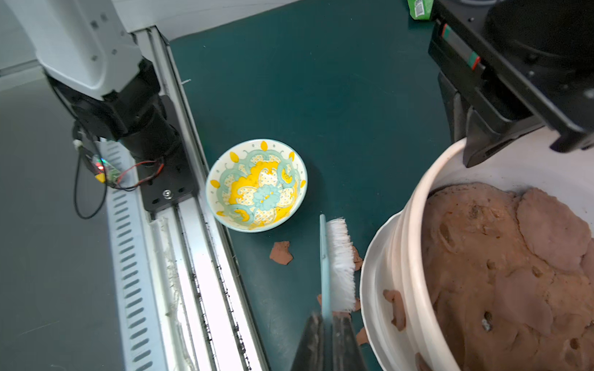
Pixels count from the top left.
yellow patterned plate position in the image: column 257, row 185
